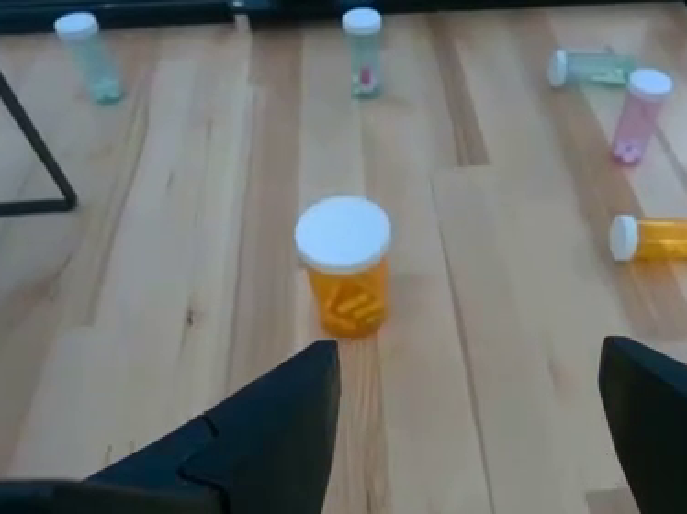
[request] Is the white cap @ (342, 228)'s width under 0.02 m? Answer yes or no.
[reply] No.
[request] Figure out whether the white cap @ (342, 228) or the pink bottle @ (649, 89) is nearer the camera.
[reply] In the comparison between the pink bottle @ (649, 89) and the white cap @ (342, 228), the closer to the camera is the white cap.
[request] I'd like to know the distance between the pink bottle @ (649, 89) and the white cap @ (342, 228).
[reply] distance from the pink bottle @ (649, 89) to the white cap @ (342, 228) is roughly 0.223 m
